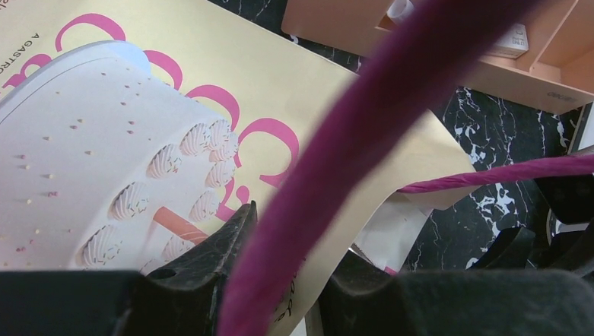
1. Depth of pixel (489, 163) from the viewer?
~13.4 inches.
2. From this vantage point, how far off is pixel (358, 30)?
~12.1 inches.
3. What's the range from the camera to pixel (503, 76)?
~13.1 inches.
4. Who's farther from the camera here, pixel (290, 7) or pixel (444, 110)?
Pixel (444, 110).
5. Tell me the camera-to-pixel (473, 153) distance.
~13.3 inches.
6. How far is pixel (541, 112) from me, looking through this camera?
~14.7 inches.
